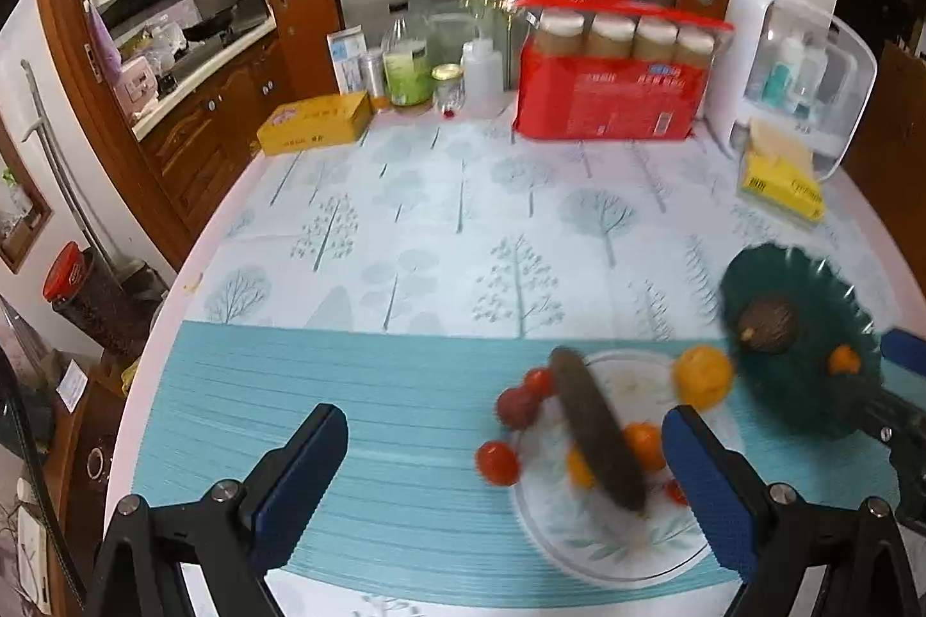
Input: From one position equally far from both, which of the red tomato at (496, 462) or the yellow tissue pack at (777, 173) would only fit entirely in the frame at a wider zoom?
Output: the yellow tissue pack
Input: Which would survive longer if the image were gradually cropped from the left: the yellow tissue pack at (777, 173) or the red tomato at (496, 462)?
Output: the yellow tissue pack
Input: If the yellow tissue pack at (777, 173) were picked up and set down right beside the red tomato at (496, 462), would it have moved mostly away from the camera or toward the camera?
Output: toward the camera
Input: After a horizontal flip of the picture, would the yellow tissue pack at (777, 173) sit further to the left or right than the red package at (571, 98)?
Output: left
